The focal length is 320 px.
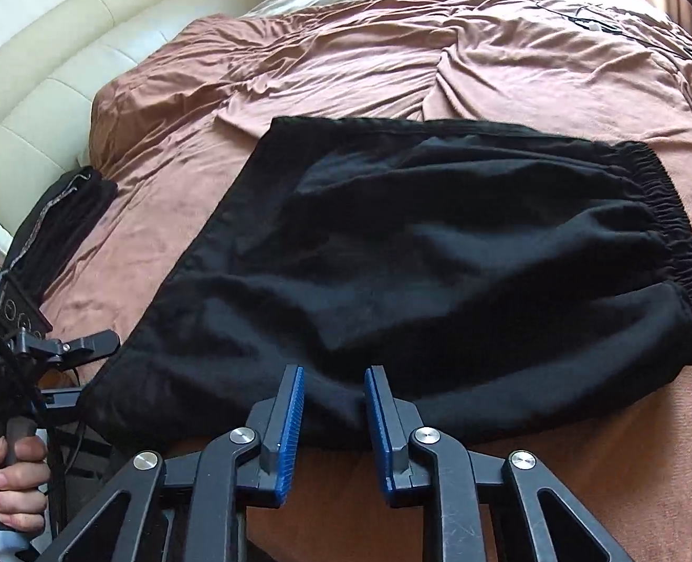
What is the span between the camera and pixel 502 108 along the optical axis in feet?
0.859

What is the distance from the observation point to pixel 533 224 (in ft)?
0.544

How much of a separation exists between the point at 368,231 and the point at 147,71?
767 mm

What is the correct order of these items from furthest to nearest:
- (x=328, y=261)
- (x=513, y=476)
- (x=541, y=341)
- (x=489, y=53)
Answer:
(x=489, y=53) > (x=328, y=261) > (x=541, y=341) > (x=513, y=476)

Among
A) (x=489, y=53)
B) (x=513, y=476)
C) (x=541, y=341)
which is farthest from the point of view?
(x=489, y=53)

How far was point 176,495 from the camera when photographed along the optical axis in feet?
0.203

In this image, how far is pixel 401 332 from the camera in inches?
6.14

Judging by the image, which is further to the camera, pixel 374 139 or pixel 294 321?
pixel 374 139

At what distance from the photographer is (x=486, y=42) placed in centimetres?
34.8

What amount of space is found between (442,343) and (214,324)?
0.127m

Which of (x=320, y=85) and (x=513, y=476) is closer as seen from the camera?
(x=513, y=476)

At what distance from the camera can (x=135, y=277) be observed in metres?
0.325

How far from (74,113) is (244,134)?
0.699 metres

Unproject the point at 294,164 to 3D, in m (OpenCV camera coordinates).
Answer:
(-0.042, -0.097, 0.267)

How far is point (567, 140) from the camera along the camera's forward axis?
0.189 metres

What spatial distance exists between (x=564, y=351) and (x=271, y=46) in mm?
837

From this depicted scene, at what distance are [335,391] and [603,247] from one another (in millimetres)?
150

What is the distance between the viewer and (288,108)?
40.6 centimetres

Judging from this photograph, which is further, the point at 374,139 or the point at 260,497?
the point at 374,139

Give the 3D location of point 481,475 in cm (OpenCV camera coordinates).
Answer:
(3.5, 4.8, 6.9)

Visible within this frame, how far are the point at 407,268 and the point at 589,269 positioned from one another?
0.322 feet

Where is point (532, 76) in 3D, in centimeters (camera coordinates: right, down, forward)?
(21.3, -23.6, 28.7)

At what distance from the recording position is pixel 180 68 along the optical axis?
1.898ft
